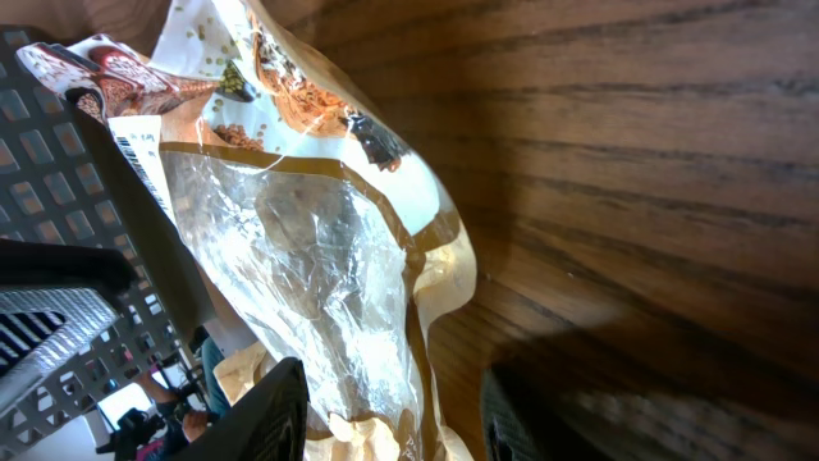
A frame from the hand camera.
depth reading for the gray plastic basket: 35.4cm
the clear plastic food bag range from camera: 8.8cm
